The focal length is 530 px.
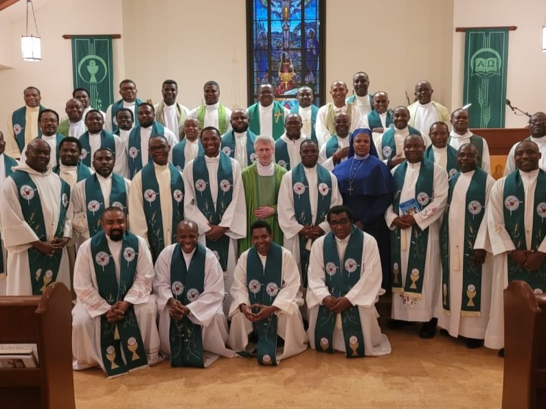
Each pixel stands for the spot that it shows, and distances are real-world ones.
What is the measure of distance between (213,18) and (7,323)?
34.6ft

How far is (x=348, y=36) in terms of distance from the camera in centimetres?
1182

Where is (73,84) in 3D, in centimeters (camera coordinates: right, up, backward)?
(-432, 259, -1135)

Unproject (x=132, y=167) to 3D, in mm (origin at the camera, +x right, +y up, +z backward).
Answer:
(-1789, 479, -6733)

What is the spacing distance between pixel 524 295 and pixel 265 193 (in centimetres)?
344

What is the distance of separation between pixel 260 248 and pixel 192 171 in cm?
118

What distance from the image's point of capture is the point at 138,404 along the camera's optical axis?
12.6 feet

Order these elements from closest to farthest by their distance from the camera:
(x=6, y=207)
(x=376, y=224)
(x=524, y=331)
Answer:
(x=524, y=331) → (x=6, y=207) → (x=376, y=224)

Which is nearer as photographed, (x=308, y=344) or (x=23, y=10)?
(x=308, y=344)

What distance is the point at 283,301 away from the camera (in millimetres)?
4711

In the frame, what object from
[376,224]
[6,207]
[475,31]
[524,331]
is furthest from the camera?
[475,31]

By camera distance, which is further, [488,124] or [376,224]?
[488,124]

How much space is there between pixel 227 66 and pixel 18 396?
1030 cm

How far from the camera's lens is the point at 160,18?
11.8 meters

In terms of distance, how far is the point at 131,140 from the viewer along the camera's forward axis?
6.66 m

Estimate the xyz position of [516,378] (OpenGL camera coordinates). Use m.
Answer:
(1.11, -0.79, -2.44)

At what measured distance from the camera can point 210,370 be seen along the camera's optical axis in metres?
4.47

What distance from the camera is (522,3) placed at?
35.9 ft

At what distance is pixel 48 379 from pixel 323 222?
3417 millimetres

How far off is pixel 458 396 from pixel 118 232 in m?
2.98

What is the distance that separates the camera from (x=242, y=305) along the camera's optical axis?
15.5 feet

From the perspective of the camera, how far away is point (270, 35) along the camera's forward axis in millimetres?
12088
